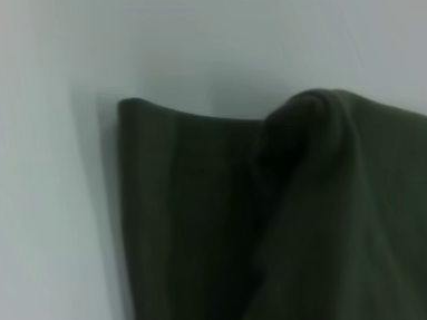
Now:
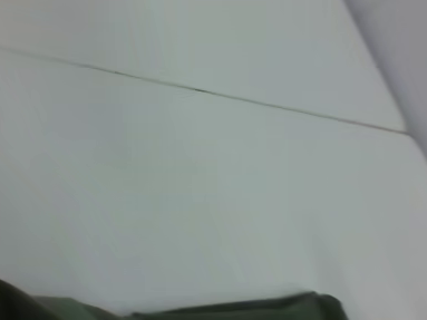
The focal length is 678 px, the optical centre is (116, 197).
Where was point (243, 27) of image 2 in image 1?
out of view
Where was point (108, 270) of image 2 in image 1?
out of view
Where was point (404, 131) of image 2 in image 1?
out of view
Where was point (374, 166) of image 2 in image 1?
out of view
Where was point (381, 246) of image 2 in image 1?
out of view
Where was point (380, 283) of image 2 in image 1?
out of view
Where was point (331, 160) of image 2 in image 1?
out of view
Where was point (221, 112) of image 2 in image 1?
out of view
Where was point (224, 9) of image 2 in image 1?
out of view
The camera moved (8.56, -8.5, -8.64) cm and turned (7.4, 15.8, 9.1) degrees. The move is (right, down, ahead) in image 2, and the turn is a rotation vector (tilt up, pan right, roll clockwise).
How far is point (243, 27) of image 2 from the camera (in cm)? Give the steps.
Match in image 1: out of view, so can't triangulate
Estimated depth ~ 77.1 cm
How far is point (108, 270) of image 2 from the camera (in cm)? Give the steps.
Match in image 1: out of view, so can't triangulate
Estimated depth ~ 46.0 cm
